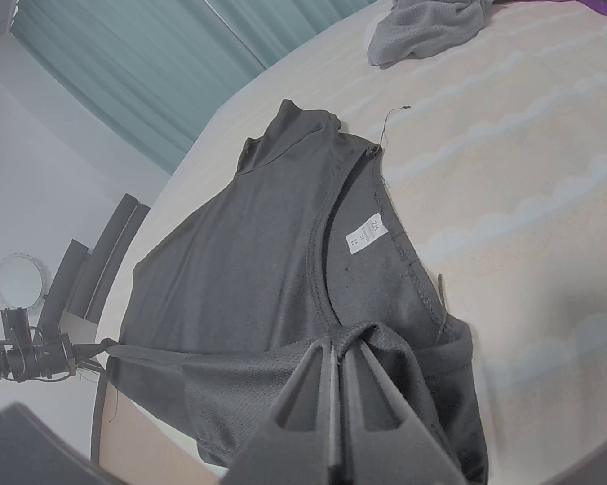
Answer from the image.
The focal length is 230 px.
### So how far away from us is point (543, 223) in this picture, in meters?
The distance from the camera to point (543, 223) is 0.089 m.

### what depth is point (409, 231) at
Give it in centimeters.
The camera sees point (409, 231) at a depth of 14.6 cm.

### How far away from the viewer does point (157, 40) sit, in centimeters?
The z-distance from the camera to point (157, 40) is 110.3 cm.

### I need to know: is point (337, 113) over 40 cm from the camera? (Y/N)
N

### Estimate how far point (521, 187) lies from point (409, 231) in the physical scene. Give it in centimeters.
Taking depth into account, point (409, 231) and point (521, 187) are 8.0 cm apart.

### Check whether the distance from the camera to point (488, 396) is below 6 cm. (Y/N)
N

